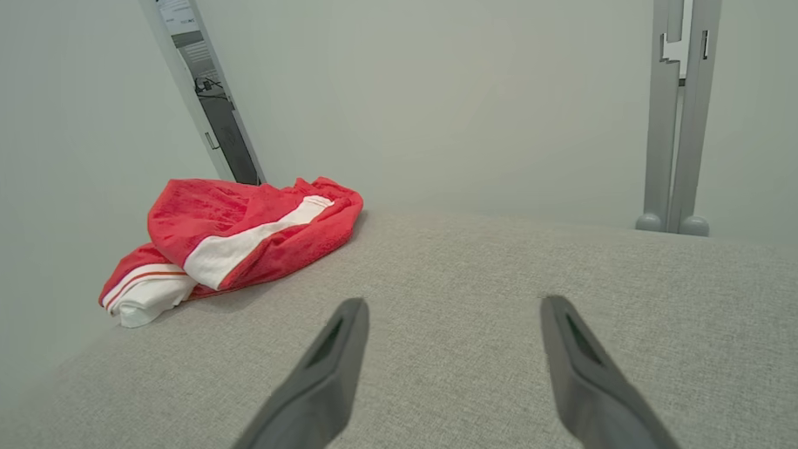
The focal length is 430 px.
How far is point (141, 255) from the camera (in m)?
0.445
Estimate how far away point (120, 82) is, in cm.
74.2
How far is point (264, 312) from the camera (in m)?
0.398
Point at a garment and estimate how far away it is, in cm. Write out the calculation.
Location: (246, 214)
Edges: (116, 266), (346, 188)
Size in the image = √((346 − 116)² + (266 − 188)²) = 243 px
Real size ≈ 27.9 cm
Distance = focal length × real size ÷ size in the image = 430 × 27.9 ÷ 243 = 49.4 cm
